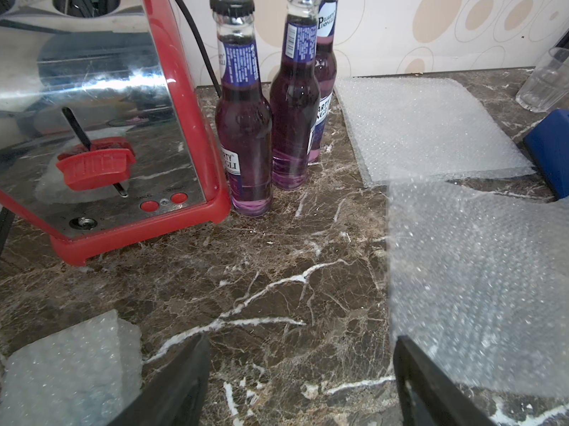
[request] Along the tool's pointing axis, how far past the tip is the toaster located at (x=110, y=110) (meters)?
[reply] Approx. 0.120 m.
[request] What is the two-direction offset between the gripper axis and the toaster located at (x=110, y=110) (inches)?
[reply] The gripper should go 5.3 in left and 2.9 in up.
